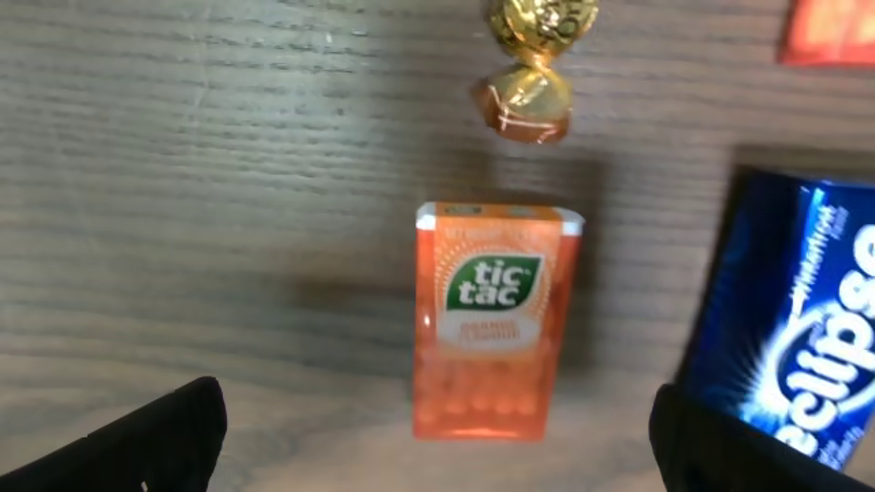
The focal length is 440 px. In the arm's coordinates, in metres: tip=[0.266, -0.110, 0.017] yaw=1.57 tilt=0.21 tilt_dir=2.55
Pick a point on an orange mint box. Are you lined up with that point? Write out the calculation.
Orange mint box: at (495, 317)
Going straight down, the gripper lands at: (426, 375)
Offset right in the image ≈ 0.016 m
Offset up in the image ≈ 0.016 m
Image right, in the arm's axes = (cos(yaw), sin(yaw)) = (cos(1.57), sin(1.57)) = (0.001, 1.000)
Image up, in the arm's axes = (-sin(yaw), cos(yaw)) = (-1.000, 0.001)
Move = offset right · image right + offset up · image up = 0.016 · (0.001, 1.000) + 0.016 · (-1.000, 0.001) = (-0.016, 0.016) m
Goal = tip + move = (0.266, -0.110) + (-0.016, 0.016) = (0.250, -0.094) m
Distance to move = √((-0.016)² + 0.016²) = 0.023 m
Lined up (within 0.02 m)? 0.023 ≥ 0.02, so no
